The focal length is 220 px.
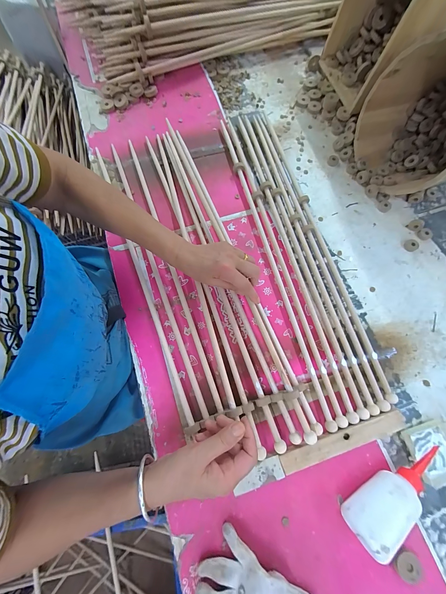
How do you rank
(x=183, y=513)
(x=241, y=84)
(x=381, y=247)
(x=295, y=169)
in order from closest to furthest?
1. (x=183, y=513)
2. (x=381, y=247)
3. (x=295, y=169)
4. (x=241, y=84)

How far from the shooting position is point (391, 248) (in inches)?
18.01

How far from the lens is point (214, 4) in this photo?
0.515 meters

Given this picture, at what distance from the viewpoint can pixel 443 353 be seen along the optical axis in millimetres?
397

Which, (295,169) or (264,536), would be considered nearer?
(264,536)

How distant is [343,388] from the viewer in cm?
37.1

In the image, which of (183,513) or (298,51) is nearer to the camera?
(183,513)

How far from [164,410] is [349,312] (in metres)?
0.385

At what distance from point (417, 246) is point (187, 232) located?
48.2cm

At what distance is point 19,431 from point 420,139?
85.0 cm

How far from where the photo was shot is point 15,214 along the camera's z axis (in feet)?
0.745

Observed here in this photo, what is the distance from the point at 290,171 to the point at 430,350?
18.37 inches

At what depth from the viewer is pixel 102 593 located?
2.319ft

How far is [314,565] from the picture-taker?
1.016 ft

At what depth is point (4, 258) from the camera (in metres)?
0.204

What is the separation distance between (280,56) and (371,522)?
103.9 cm

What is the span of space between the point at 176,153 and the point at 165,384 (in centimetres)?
50.6

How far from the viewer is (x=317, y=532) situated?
1.054ft

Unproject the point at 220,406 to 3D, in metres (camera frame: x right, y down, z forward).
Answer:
(-0.005, 0.179, 0.355)

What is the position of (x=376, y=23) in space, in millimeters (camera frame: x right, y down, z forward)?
(350, -623, 494)

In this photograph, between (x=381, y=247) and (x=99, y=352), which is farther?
(x=381, y=247)

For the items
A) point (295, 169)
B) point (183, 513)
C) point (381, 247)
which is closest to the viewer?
point (183, 513)

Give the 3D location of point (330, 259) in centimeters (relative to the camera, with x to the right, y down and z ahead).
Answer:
(22.2, -7.8, 45.0)
